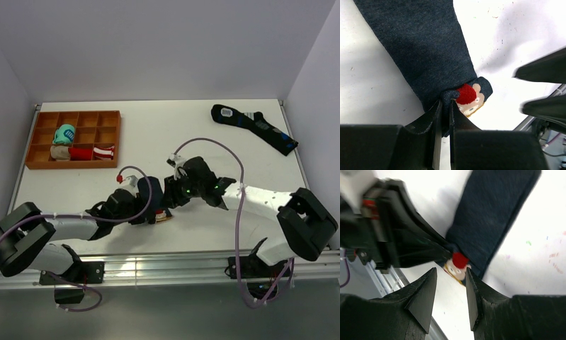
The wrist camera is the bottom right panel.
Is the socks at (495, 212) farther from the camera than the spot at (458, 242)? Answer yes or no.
no
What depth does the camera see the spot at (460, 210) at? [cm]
approximately 21.2 centimeters
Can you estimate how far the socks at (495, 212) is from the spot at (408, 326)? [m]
approximately 0.168 meters
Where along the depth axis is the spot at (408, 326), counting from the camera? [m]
approximately 0.066 meters
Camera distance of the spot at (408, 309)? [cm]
approximately 6.5 centimeters
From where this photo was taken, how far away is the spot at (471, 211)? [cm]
approximately 20.3 centimeters
